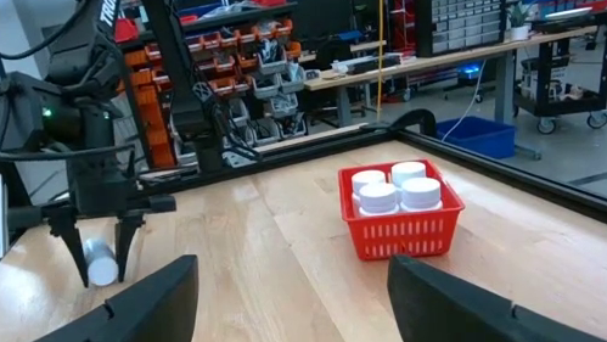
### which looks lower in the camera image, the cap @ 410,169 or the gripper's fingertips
the gripper's fingertips

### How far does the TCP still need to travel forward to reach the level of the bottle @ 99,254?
314 mm

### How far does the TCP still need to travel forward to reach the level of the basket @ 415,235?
259 mm

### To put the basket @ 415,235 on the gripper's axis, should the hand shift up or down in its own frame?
down

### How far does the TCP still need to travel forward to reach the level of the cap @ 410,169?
323 mm

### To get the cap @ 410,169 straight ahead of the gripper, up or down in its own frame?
down

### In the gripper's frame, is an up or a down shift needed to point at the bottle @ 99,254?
down

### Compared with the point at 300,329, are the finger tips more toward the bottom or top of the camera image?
top

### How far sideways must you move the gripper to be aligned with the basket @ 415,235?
right by 151 mm

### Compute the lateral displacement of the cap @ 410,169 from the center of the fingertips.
right by 163 mm

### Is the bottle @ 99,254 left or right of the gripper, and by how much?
left by 193 mm

